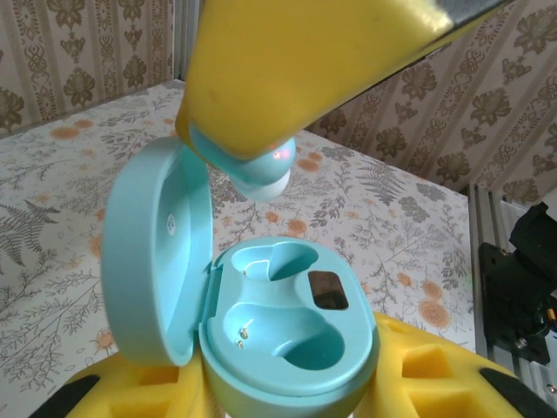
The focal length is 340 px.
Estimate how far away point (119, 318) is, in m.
0.054
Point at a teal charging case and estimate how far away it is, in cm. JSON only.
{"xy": [277, 315], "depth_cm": 7.6}
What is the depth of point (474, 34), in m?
0.592
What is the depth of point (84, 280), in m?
0.352
